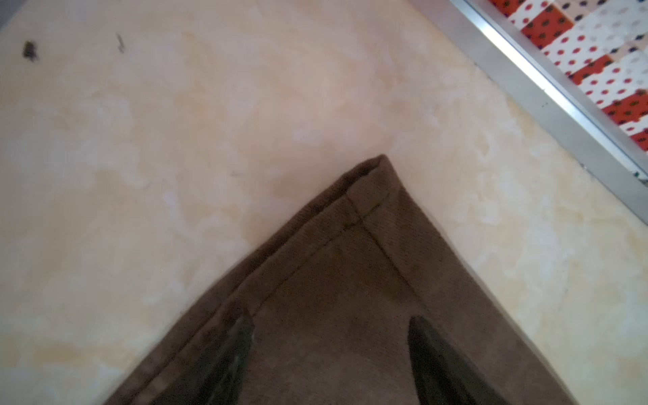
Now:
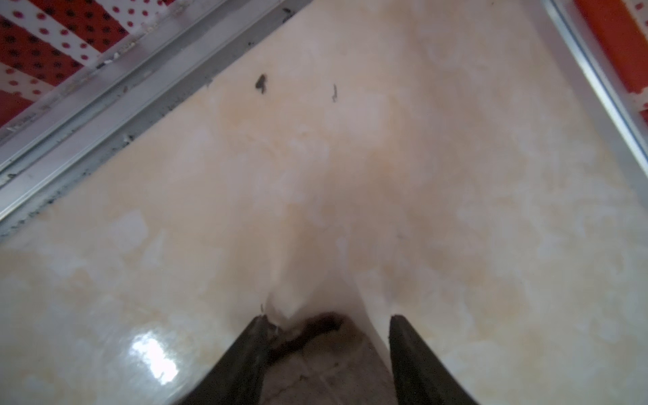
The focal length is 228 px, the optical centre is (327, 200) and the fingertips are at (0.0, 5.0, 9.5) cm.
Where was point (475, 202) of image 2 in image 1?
[310, 120]
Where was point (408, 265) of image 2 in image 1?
[252, 201]
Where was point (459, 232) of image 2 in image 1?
[300, 154]
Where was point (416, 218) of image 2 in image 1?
[248, 151]
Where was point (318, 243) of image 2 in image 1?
[143, 202]
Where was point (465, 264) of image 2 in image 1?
[315, 185]
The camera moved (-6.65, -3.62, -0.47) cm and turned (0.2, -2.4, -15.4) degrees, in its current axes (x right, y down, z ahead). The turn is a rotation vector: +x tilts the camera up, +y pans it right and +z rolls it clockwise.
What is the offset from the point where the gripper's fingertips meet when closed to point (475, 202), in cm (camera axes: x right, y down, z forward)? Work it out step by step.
Match in image 1: (310, 120)
Lens distortion: small
Without the rotation = (310, 120) rotated by (-0.2, 2.4, 15.4) degrees = (341, 121)
Shift in x = 341 − 475 = -134 px
Pixels from centre = 341 − 327 = 14 px
Depth = (focal length × move right − pixels from centre × move ahead) ÷ shift = (228 × (-6.65) − 14 × (-0.47)) ÷ (-134) = (-1516.2 − (-6.58)) ÷ (-134) = -1509.62 ÷ (-134) = 11.3 cm
Right of the camera = (x − centre x) × depth ÷ focal length = (475 − 327) × 11.3 ÷ 228 = 7.3 cm
Down from the camera = (y − centre y) × depth ÷ focal length = (202 − 200) × 11.3 ÷ 228 = 0.1 cm
From the fingertips = (right, down, depth) − fingertips = (7.3, 0.1, 11.3) − (0.0, 5.0, 9.5) = (7.3, -4.9, 1.8) cm
Is that point where the fingertips would close? no
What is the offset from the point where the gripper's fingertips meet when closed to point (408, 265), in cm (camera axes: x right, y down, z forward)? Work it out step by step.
Match in image 1: (252, 201)
Lens distortion: small
Without the rotation = (252, 201) rotated by (-0.2, 2.4, 15.4) degrees = (265, 183)
Shift in x = 265 − 408 = -143 px
Pixels from centre = 265 − 327 = -62 px
Depth = (focal length × move right − pixels from centre × move ahead) ÷ shift = (228 × (-6.65) − (-62) × (-0.47)) ÷ (-143) = (-1516.2 − 29.14) ÷ (-143) = -1545.34 ÷ (-143) = 10.8 cm
Right of the camera ≈ 3.8 cm
Down from the camera ≈ 2.9 cm
From the fingertips = (right, down, depth) − fingertips = (3.8, 2.9, 10.8) − (0.0, 5.0, 9.5) = (3.8, -2.1, 1.3) cm
Is that point where the fingertips would close? no
